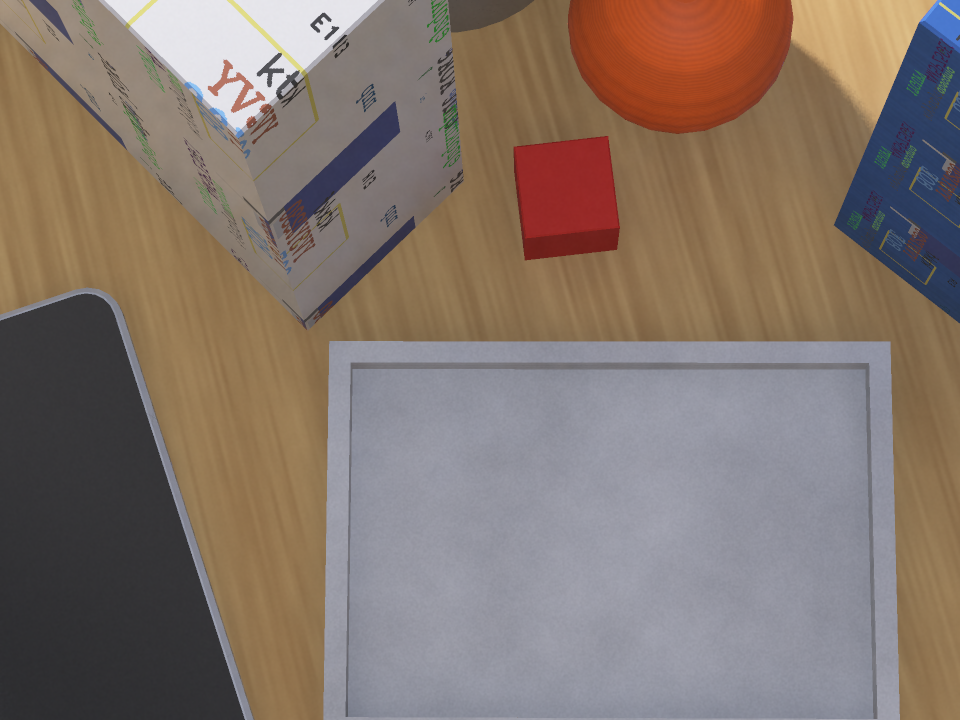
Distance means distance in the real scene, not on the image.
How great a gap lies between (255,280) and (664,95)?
0.410 ft

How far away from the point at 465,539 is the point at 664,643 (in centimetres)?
6.0

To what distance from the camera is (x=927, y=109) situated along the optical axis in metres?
0.651

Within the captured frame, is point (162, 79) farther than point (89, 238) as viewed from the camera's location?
No

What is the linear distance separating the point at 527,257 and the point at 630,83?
0.060 meters

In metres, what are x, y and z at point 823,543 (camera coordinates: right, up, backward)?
(0.092, -0.049, -0.760)

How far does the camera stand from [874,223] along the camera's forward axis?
752 millimetres

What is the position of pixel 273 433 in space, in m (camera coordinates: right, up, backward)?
(-0.056, -0.020, -0.772)

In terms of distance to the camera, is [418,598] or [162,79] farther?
[418,598]

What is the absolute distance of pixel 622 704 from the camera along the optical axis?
2.469ft

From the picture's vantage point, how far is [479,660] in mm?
756

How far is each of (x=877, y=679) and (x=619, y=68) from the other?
174mm

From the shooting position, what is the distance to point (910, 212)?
0.723 metres

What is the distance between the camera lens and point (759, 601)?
2.485 ft

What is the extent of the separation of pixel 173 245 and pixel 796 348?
0.568 ft

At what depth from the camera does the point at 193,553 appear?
0.758 m

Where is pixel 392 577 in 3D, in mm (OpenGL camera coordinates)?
(-23, -58, -760)

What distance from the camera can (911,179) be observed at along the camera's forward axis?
0.700 m

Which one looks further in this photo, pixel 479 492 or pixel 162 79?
pixel 479 492

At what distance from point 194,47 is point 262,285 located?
7.46 inches

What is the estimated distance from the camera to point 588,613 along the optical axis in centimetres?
75.8
